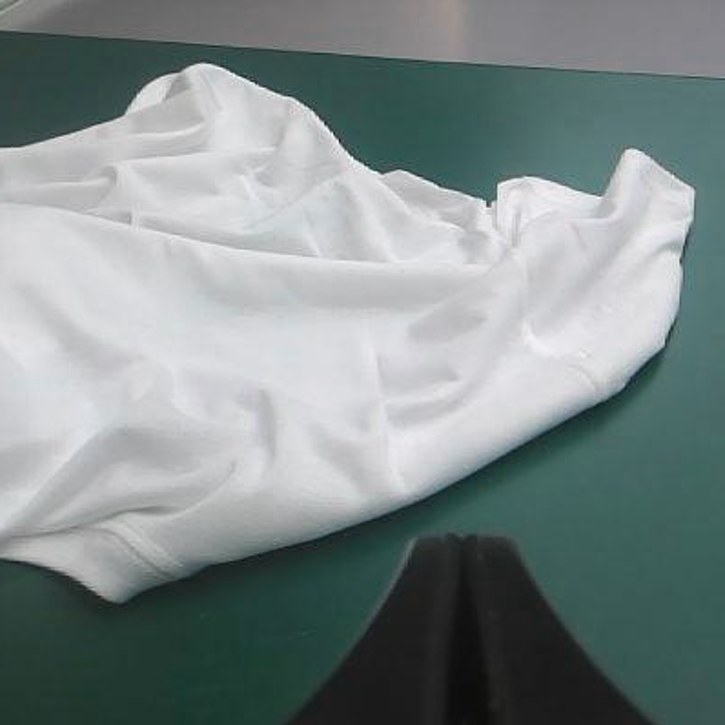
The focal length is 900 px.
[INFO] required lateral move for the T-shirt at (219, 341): left
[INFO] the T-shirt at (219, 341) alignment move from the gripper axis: left: 11 cm and down: 7 cm
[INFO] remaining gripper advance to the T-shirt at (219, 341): 30 cm
